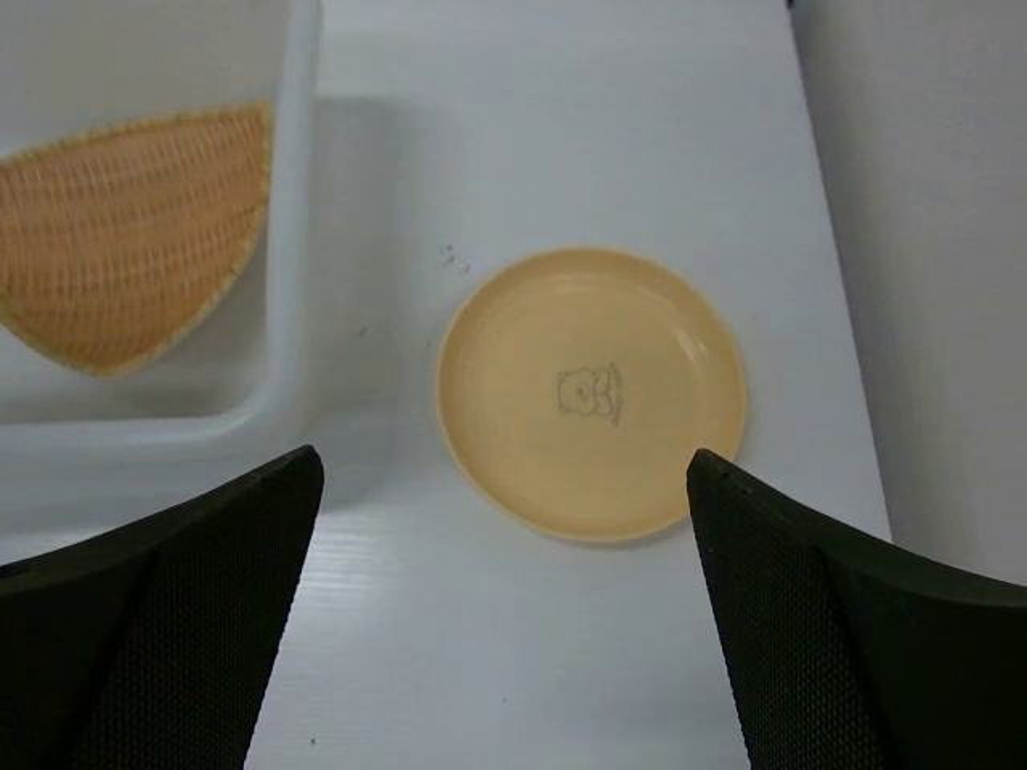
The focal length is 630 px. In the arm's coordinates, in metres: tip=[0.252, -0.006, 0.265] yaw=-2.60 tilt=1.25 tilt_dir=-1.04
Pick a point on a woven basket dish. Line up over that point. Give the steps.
Woven basket dish: at (133, 220)
Spot straight below the gripper: (507, 564)
Gap right in the picture ~ -0.248 m
Gap up in the picture ~ 0.207 m
Picture right, in the arm's axes = (cos(yaw), sin(yaw)) = (cos(-2.60), sin(-2.60)) = (-0.857, -0.516)
Picture up, in the arm's axes = (-sin(yaw), cos(yaw)) = (0.516, -0.857)
Move = gap right * picture right + gap up * picture up = -0.248 * (-0.857, -0.516) + 0.207 * (0.516, -0.857) = (0.319, -0.049) m
New position = tip + move = (0.252, -0.006) + (0.319, -0.049) = (0.571, -0.055) m
Distance to move = sqrt(0.319**2 + (-0.049)**2) = 0.323 m
Already lined up (within 0.02 m)? 0.323 >= 0.02, so no
